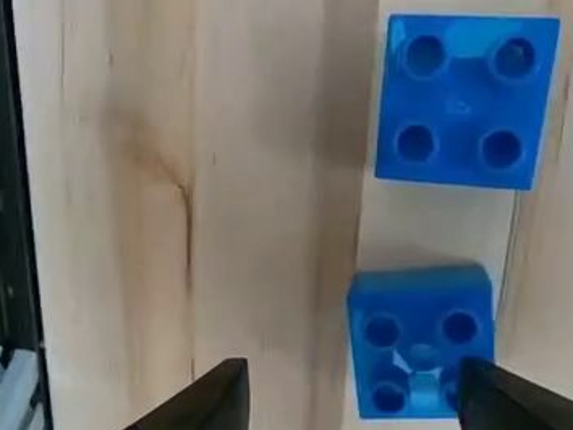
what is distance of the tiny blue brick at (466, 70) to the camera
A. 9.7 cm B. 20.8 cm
A. 9.7 cm
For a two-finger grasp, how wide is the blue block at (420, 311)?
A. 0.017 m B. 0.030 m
B. 0.030 m
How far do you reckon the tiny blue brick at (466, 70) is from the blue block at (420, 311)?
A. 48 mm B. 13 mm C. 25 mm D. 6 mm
A. 48 mm
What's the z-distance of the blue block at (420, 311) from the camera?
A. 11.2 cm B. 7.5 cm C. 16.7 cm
A. 11.2 cm
